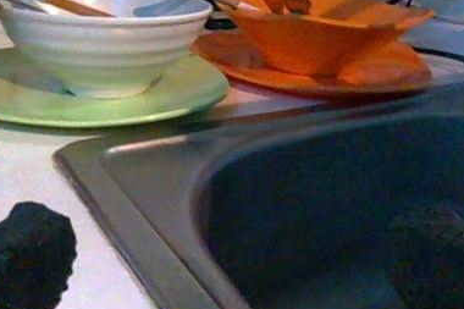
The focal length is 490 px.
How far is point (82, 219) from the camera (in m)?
0.238
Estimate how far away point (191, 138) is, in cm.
32.3
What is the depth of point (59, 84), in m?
0.397
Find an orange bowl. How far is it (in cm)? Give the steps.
Pixel: (347, 26)
Endpoints: (242, 32), (404, 32)
Span in pixels = 404 - 242 = 162 px
Physical span: about 14.0 cm
Depth = focal length * physical span / span in pixels = 490 * 14.0 / 162 = 42.3 cm
